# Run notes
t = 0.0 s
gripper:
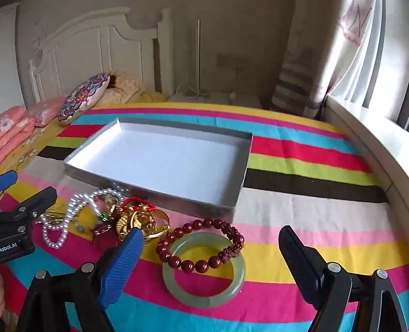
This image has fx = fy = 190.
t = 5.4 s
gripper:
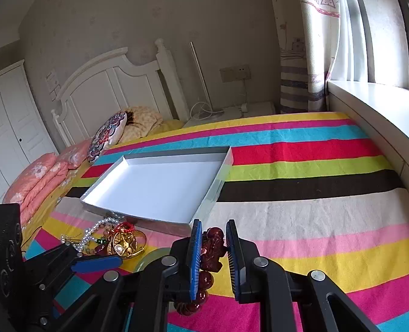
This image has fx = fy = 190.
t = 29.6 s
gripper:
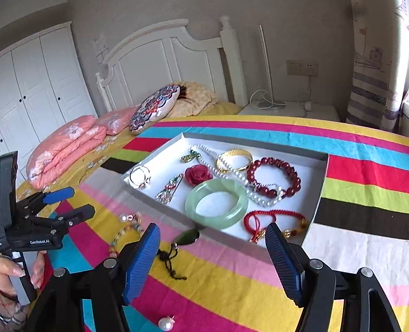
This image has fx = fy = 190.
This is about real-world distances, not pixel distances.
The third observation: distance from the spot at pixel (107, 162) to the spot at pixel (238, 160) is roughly 36.1 cm
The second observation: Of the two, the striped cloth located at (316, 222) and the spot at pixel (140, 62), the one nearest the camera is the striped cloth located at (316, 222).
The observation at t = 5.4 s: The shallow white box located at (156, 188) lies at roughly 33.1 cm from the camera.
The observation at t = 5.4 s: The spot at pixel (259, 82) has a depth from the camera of 98.5 cm.
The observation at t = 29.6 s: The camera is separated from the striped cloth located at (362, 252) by 12.5 cm.
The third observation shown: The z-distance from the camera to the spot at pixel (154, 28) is 100.6 cm.
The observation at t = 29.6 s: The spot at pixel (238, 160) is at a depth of 31.0 cm.
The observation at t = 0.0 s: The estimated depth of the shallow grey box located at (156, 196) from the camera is 20.8 cm.
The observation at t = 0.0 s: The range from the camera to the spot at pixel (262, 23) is 77.9 cm.
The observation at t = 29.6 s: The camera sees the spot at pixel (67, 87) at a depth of 165.3 cm.
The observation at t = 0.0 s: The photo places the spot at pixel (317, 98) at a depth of 50.4 cm.
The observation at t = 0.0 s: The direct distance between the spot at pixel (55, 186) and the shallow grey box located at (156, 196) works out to 21.4 cm.
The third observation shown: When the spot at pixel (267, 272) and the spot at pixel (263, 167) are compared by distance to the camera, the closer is the spot at pixel (267, 272).
